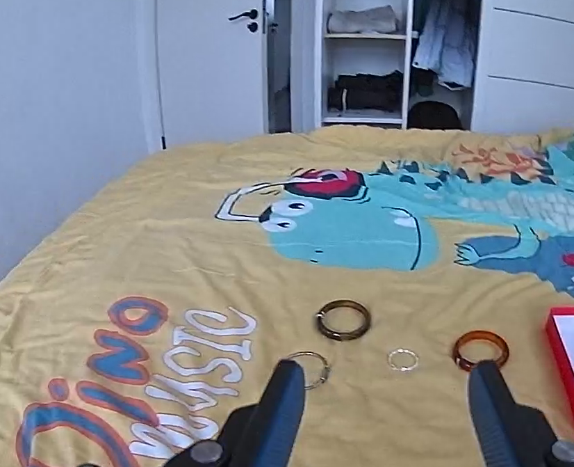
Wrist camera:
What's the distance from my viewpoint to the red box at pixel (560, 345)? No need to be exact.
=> 44 cm
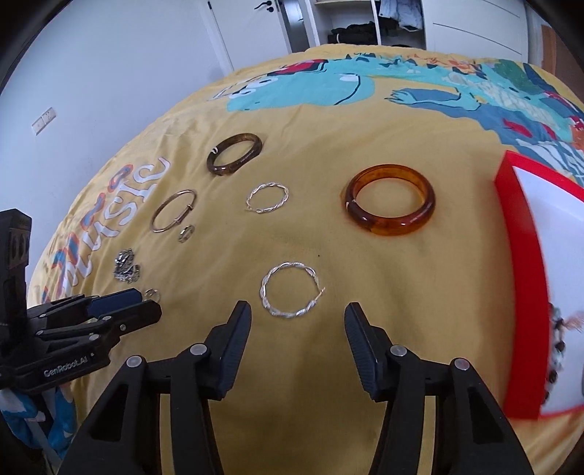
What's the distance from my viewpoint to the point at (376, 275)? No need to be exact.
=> 14 cm
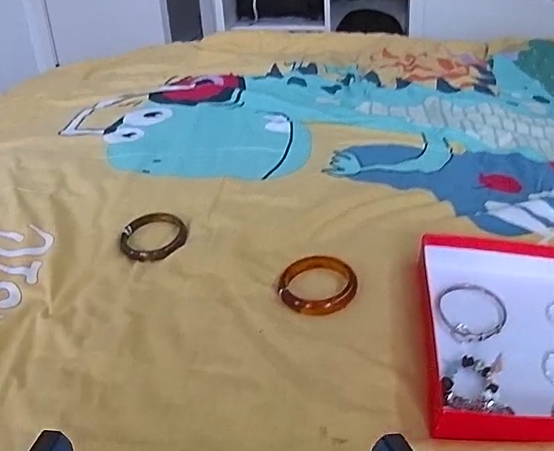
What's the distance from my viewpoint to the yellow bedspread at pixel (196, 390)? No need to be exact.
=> 36 cm
